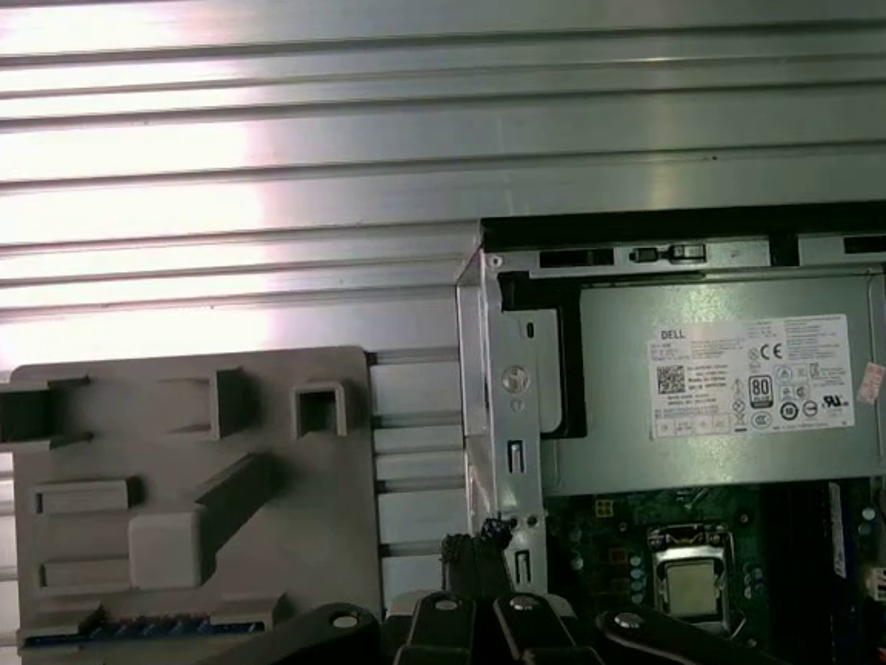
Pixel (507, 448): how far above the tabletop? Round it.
Roughly 17 cm.
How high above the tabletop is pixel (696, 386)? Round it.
Roughly 16 cm.
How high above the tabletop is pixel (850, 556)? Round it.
Roughly 4 cm.
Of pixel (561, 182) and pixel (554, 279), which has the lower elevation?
Pixel (561, 182).
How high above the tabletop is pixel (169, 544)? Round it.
Roughly 14 cm.
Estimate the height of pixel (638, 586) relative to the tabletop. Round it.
Roughly 2 cm.
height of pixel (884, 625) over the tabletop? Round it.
Roughly 3 cm.
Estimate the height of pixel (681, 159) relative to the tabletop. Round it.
Roughly 0 cm.
